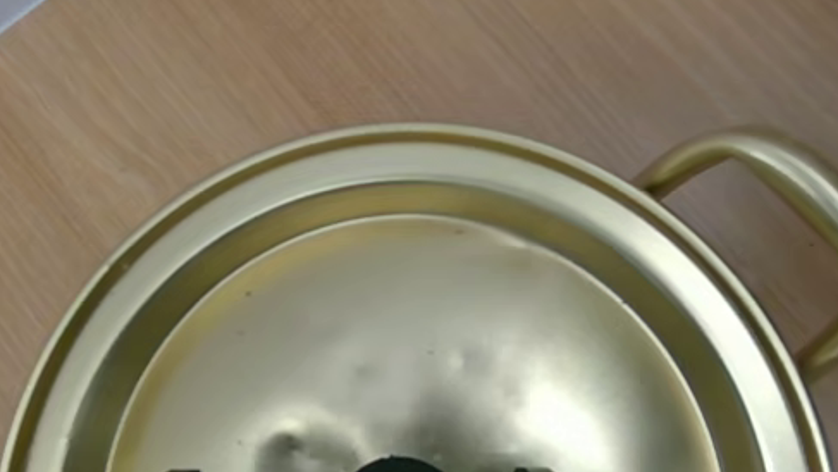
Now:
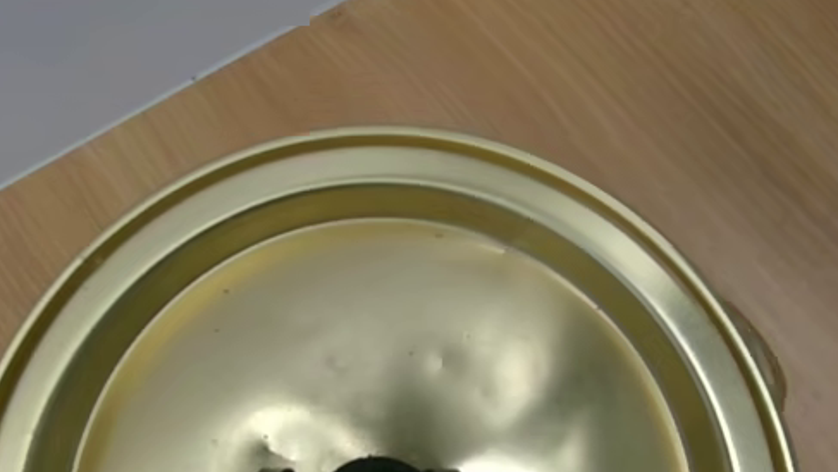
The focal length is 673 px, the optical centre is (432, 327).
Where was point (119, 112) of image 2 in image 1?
[24, 5]
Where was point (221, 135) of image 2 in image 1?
[148, 21]
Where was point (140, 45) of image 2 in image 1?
out of view
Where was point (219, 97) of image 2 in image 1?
out of view
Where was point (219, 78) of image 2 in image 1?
out of view
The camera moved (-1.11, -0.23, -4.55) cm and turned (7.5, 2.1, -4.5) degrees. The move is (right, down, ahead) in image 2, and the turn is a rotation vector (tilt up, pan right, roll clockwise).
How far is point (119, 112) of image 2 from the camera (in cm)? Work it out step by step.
Match in image 1: (24, 5)
Lens distortion: small
With the camera's turn undone = (24, 5) rotated by (-7.5, -2.1, 4.5) degrees = (36, 72)
Shift in x = 36 - 119 = -83 px
Pixels from centre = 36 - 432 = -396 px
Depth = (focal length × move right - pixels from centre × move ahead) / shift = (673 × (-1.11) - (-396) × (-4.55)) / (-83) = (-747.03 - 1801.8) / (-83) = -2548.83 / (-83) = 30.7 cm
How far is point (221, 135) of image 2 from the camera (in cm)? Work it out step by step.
Match in image 1: (148, 21)
Lens distortion: small
With the camera's turn undone = (148, 21) rotated by (-7.5, -2.1, 4.5) degrees = (155, 97)
Shift in x = 155 - 221 = -66 px
Pixels from centre = 155 - 432 = -277 px
Depth = (focal length × move right - pixels from centre × move ahead) / shift = (673 × (-1.11) - (-277) × (-4.55)) / (-66) = (-747.03 - 1260.35) / (-66) = -2007.38 / (-66) = 30.4 cm
